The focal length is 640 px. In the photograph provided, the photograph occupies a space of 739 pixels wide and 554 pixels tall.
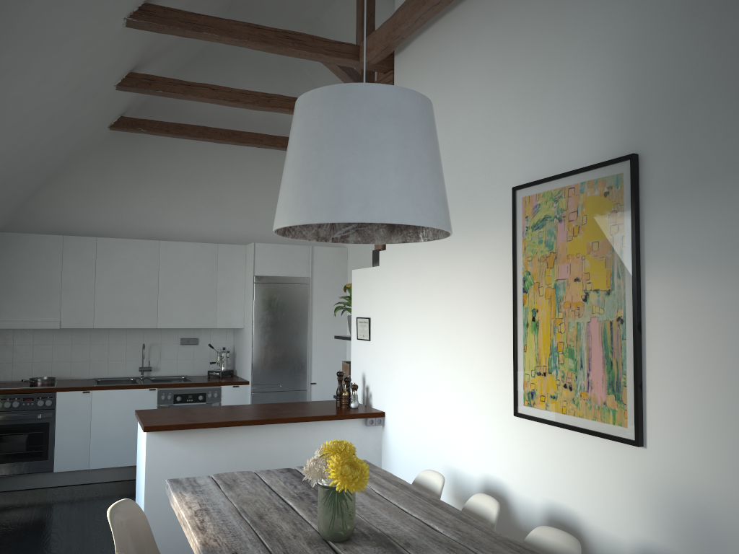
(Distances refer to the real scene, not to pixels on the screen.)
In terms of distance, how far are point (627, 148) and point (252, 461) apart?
3.08 meters

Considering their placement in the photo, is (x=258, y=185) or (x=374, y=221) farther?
(x=258, y=185)

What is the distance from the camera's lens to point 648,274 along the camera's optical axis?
2.56 metres

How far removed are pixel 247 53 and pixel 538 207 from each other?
5476mm

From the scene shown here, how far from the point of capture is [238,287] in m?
6.93

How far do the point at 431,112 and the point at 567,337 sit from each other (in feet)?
4.04

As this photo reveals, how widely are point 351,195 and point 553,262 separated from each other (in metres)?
1.28

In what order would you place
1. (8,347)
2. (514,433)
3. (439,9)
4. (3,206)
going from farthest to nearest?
1. (8,347)
2. (3,206)
3. (439,9)
4. (514,433)

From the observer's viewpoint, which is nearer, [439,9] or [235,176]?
[439,9]

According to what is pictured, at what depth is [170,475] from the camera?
411 cm

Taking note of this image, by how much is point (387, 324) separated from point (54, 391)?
132 inches

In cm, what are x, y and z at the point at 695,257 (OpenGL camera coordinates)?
(120, 7, -236)

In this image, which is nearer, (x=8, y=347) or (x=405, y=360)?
(x=405, y=360)

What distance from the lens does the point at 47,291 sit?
6170 mm

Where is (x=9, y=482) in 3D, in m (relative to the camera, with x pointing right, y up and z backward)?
(-3.24, -1.85, -5.76)

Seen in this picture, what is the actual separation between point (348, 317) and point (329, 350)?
1480mm

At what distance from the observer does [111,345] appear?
22.3 ft

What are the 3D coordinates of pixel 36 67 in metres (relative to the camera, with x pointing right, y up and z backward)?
(-1.82, 1.15, -3.50)

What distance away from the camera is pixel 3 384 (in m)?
6.12

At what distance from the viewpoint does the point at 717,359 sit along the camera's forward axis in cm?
227

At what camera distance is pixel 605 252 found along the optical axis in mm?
2730

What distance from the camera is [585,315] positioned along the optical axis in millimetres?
2828

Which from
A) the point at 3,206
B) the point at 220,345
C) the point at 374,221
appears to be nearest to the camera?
the point at 374,221
